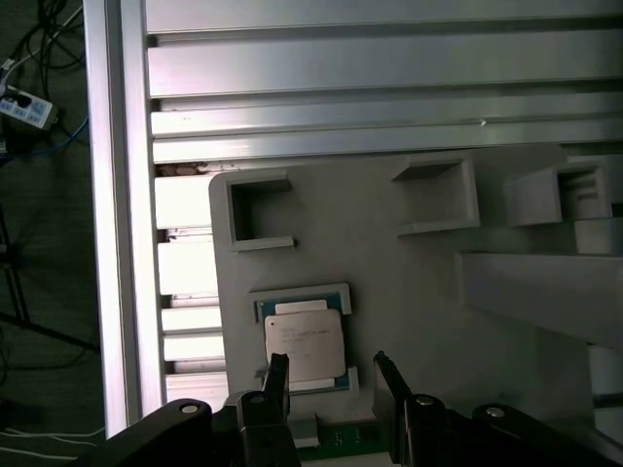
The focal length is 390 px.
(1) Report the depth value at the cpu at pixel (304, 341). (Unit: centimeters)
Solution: 21.3 centimeters
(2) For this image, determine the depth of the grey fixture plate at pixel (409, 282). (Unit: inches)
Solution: 9.0 inches
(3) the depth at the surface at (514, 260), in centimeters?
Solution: 17.2 centimeters
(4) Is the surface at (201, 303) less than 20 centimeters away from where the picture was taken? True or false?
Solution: False
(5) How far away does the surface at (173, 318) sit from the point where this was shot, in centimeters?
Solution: 23.4 centimeters
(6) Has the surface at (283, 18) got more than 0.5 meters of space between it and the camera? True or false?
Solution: False
